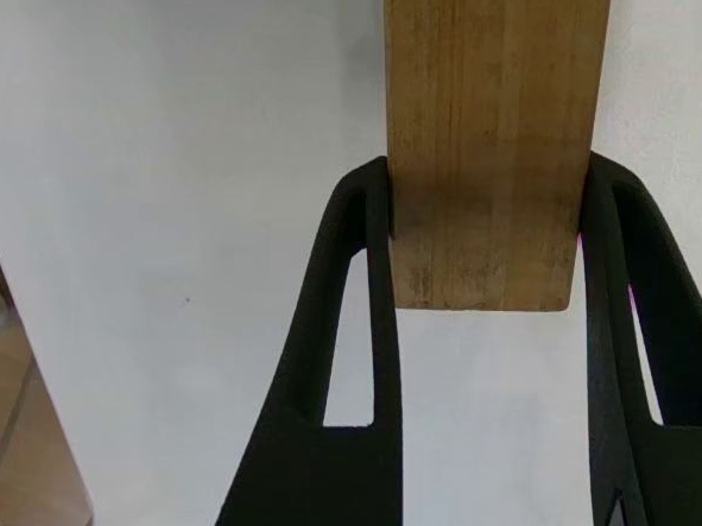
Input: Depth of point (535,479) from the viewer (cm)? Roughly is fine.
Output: 26 cm
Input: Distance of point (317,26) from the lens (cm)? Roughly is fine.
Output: 17 cm
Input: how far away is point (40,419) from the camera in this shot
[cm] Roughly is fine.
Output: 128 cm
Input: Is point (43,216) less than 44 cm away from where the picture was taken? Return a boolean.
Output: true
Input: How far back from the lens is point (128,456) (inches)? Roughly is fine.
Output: 10 in
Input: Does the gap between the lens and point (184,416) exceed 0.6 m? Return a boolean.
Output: false
